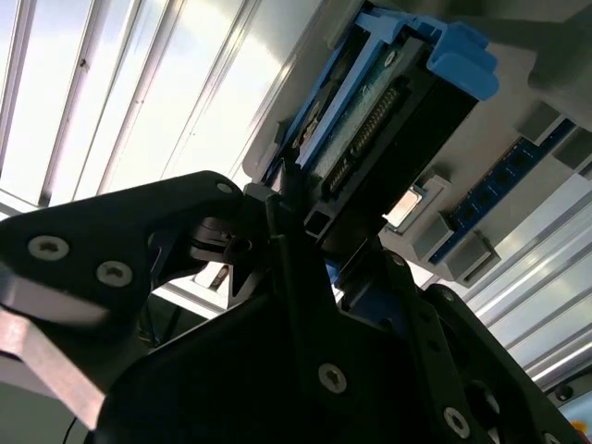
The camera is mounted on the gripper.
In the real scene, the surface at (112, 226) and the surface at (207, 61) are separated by 194 millimetres, point to point.
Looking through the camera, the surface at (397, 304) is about 97 millimetres away.
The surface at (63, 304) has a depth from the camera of 62 millimetres.
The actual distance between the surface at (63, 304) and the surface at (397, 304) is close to 76 millimetres.
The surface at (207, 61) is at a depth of 240 millimetres.
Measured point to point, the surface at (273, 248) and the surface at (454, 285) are 278 millimetres apart.
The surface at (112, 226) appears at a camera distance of 78 millimetres.
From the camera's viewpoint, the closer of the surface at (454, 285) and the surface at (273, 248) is the surface at (273, 248).
